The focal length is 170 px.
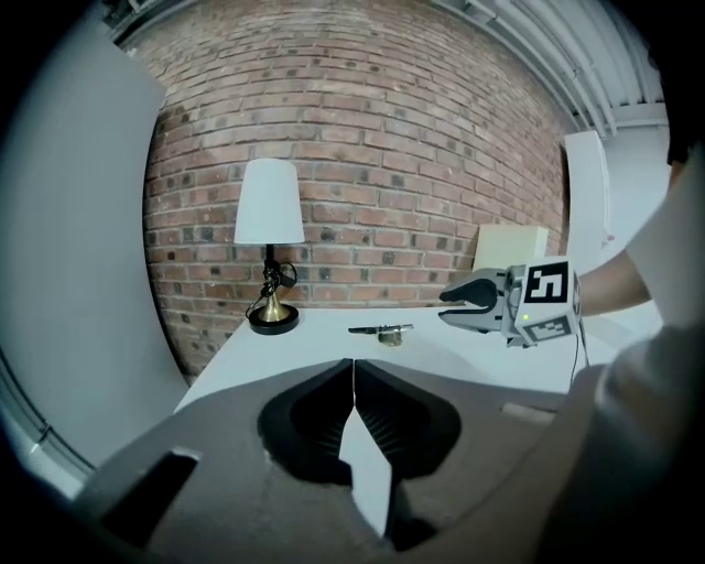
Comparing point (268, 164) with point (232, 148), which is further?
point (232, 148)

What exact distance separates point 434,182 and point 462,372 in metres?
0.54

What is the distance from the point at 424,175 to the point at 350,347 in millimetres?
541

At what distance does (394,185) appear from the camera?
45.0 centimetres

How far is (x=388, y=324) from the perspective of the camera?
1.482 ft

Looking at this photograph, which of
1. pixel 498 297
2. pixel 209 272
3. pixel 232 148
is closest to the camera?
pixel 498 297

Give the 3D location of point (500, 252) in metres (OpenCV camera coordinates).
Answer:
(0.483, -0.089, 0.437)

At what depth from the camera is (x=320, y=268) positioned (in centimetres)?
48.3

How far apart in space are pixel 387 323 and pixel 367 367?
38.2 cm

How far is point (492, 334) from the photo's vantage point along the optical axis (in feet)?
1.31

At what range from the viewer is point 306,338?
14.26 inches

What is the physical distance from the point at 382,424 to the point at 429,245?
53.9 cm

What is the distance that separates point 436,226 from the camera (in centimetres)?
50.5

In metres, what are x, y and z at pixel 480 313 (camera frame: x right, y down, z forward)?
(0.180, 0.048, 0.200)

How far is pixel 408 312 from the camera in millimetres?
534

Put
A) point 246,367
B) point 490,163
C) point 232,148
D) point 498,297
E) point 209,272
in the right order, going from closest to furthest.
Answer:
point 498,297 → point 246,367 → point 232,148 → point 209,272 → point 490,163

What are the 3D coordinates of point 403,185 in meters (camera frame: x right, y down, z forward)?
(0.152, -0.285, 0.453)

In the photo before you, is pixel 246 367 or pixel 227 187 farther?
pixel 227 187

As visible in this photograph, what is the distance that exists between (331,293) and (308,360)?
0.794 ft

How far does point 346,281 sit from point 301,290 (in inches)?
5.55

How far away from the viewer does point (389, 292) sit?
0.54 metres

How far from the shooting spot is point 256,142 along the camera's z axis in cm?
35.1

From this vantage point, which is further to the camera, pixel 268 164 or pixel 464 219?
pixel 464 219
